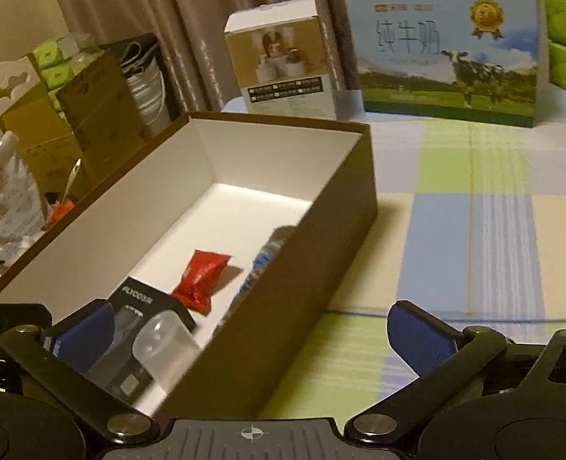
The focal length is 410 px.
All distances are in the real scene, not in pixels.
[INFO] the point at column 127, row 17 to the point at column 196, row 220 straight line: 145.9 centimetres
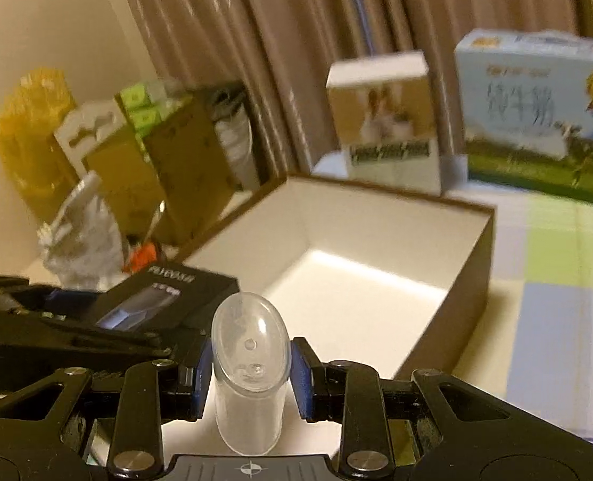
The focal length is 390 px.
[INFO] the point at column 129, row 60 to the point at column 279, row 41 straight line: 80.9 centimetres
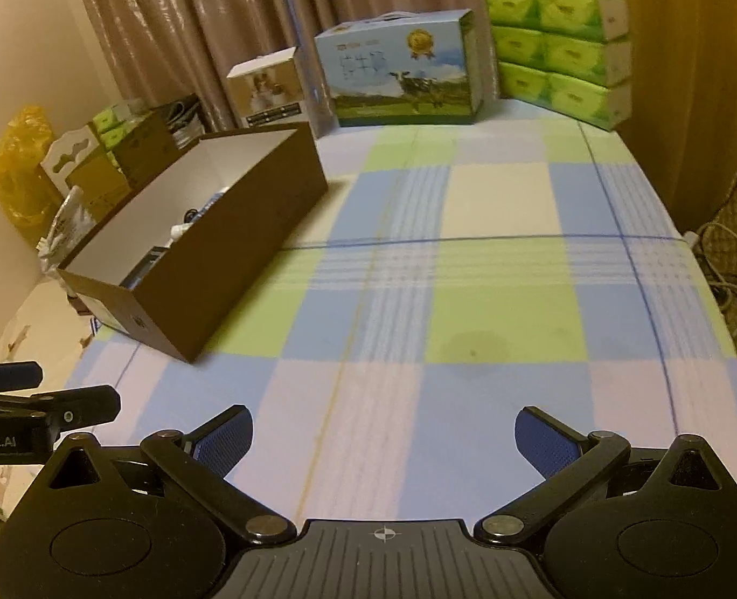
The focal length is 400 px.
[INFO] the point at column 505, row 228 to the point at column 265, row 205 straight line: 29.5 centimetres
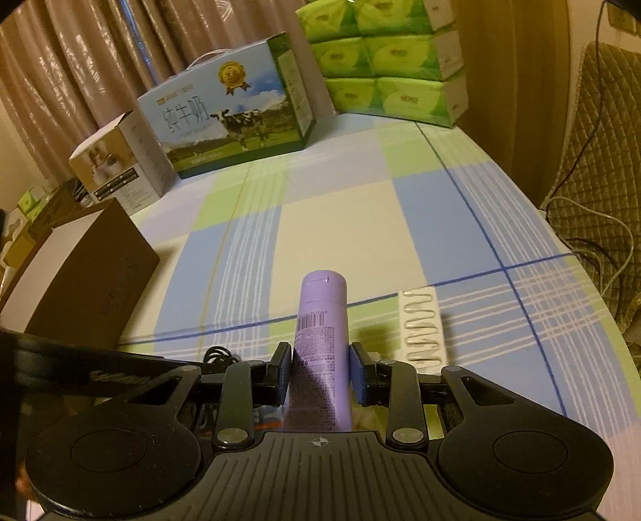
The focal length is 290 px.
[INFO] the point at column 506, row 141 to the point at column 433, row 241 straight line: 56.5 centimetres
